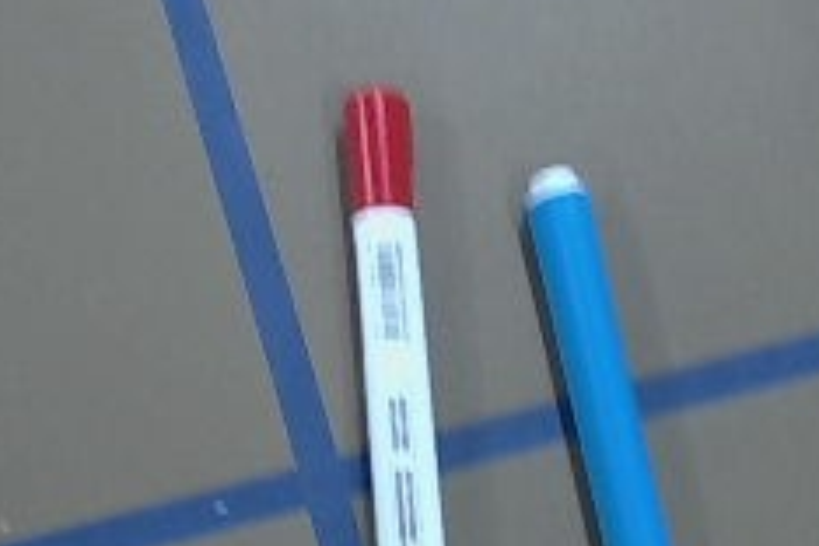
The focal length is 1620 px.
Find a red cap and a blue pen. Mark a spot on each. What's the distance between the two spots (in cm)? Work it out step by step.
Red cap: at (379, 124), depth ≈ 39.1 cm
Blue pen: at (558, 204), depth ≈ 38.8 cm
Gap in the image plane ≈ 4.7 cm
Depth gap = 39.1 - 38.8 = 0.3 cm
Total distance = √(gap in the image plane² + depth gap²) = √(4.7² + 0.3²) = 4.7 cm
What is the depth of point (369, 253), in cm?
38.3
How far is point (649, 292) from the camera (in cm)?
39.9
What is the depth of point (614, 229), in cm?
40.2
